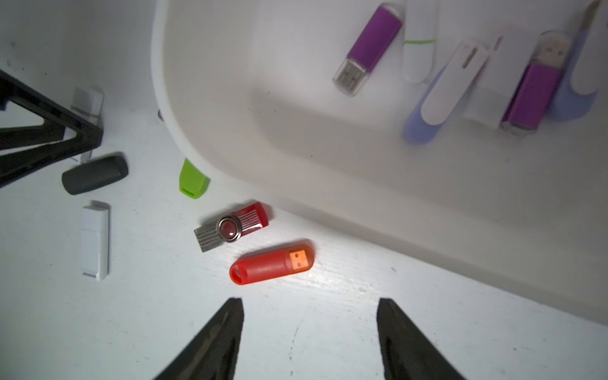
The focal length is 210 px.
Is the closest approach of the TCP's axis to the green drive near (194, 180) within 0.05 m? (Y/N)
N
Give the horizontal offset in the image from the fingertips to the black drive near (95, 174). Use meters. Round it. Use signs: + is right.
-0.16
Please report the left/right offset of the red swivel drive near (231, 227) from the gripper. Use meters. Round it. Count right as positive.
-0.05
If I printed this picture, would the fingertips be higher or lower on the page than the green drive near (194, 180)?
lower
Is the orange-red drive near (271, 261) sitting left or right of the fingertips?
left
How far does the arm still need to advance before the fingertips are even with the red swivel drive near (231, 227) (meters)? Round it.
0.06
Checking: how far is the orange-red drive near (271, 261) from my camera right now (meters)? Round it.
0.15
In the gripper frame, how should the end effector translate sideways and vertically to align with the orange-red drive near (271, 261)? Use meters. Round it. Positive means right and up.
[-0.02, -0.02]
